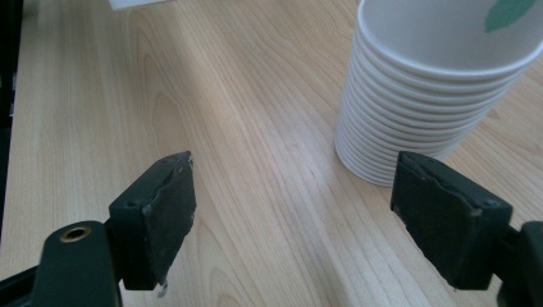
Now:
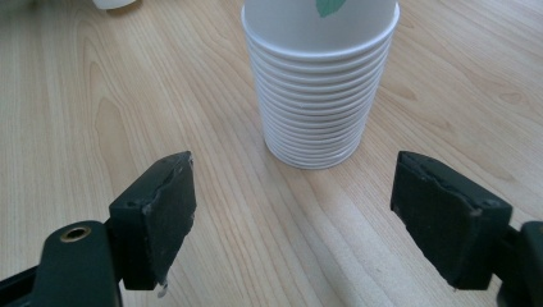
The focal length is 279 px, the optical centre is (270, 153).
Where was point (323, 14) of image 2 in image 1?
[489, 29]
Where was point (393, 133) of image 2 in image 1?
[476, 154]
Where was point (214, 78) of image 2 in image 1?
[276, 80]
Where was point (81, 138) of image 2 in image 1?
[138, 134]
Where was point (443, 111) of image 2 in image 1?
[532, 134]
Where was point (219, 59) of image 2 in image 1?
[281, 60]
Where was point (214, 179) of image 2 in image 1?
[284, 189]
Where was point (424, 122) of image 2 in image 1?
[510, 143]
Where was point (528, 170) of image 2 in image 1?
out of view
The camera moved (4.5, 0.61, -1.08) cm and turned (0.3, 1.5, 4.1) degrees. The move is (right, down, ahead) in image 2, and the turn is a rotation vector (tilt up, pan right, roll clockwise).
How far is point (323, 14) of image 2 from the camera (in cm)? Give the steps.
Match in image 1: (489, 29)
Lens distortion: small
Without the rotation = (489, 29) rotated by (-0.3, -1.5, -4.1) degrees = (468, 18)
Parallax in x = 468 - 323 = 145 px
Pixels from centre = 468 - 270 = 198 px
Depth = (focal length × move right - pixels from centre × move ahead) / parallax = (279 × 4.5 - 198 × (-1.08)) / 145 = (1255.5 - (-213.84)) / 145 = 1469.34 / 145 = 10.1 cm
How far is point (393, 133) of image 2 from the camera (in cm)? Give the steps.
Match in image 1: (476, 154)
Lens distortion: small
Without the rotation = (476, 154) rotated by (-0.3, -1.5, -4.1) degrees = (465, 141)
Parallax in x = 465 - 393 = 72 px
Pixels from centre = 465 - 270 = 195 px
Depth = (focal length × move right - pixels from centre × move ahead) / parallax = (279 × 4.5 - 195 × (-1.08)) / 72 = (1255.5 - (-210.6)) / 72 = 1466.1 / 72 = 20.4 cm
